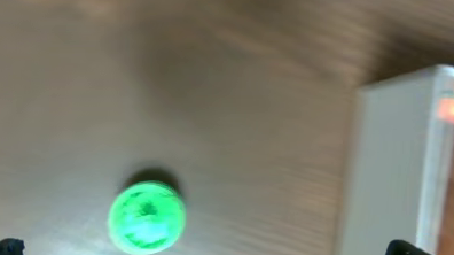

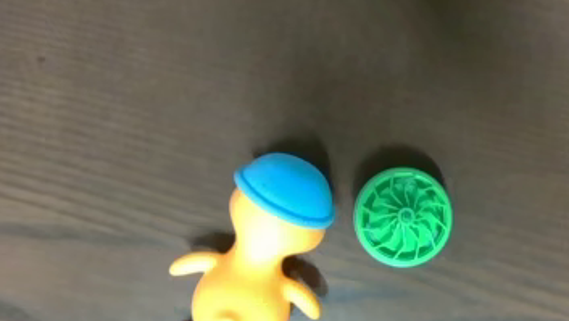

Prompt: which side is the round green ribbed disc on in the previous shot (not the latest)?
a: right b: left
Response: b

